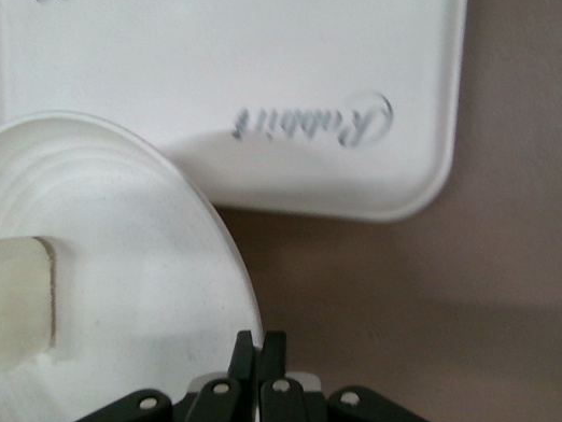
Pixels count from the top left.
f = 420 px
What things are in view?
A round white plate with a pale block on it, a white tray-like object with grey lettering, a brown surface and a black gripper are in view.
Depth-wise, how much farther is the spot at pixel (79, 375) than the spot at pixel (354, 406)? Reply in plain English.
3.8 in more distance.
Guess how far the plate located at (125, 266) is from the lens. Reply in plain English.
About 7.4 in.
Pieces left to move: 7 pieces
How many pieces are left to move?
There are 7 pieces left to move.
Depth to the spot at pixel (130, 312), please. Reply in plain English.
7.4 in.
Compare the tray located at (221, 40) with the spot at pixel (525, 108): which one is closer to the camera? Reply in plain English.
The spot at pixel (525, 108) sits closer.
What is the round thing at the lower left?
A white plate
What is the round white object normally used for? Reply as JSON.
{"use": "serving or holding food"}
